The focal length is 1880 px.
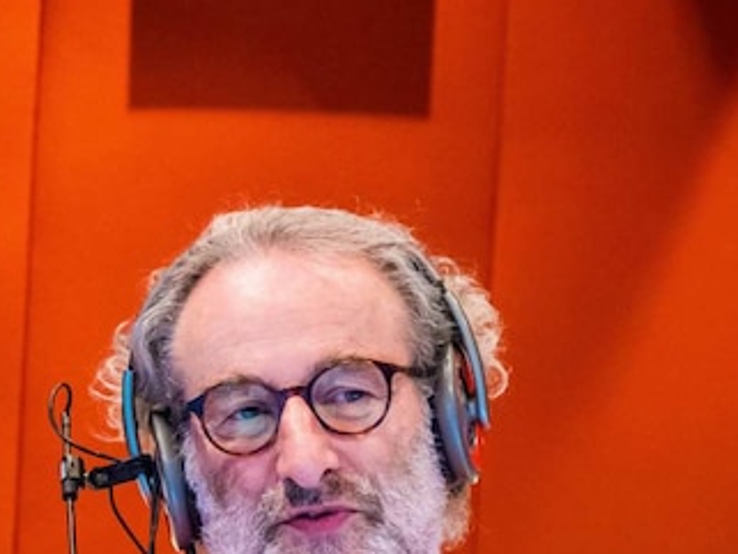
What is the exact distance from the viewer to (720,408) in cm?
311

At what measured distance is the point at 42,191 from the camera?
2.65 m

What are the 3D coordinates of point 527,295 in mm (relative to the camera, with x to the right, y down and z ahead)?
(243, 29, 2958)

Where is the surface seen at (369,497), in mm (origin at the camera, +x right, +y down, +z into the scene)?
(-1, 198, 1693)

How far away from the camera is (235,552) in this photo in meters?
1.70

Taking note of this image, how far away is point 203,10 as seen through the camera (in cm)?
271

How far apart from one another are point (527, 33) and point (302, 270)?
124 centimetres

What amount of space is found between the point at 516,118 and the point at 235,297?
1.25m

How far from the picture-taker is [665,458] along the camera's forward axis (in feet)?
10.1

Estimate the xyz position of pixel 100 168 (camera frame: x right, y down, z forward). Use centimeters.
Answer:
(-39, -16, 268)

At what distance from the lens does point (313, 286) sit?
1.76 metres

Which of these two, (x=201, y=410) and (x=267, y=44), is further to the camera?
(x=267, y=44)

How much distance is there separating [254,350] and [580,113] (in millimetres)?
1356

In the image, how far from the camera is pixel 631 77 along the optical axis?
300 cm

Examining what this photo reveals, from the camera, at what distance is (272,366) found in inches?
67.5

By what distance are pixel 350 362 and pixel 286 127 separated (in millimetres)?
1101

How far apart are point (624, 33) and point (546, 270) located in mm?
388

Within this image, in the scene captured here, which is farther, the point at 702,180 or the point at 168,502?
the point at 702,180

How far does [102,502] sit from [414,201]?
25.7 inches

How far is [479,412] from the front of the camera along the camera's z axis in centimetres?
178
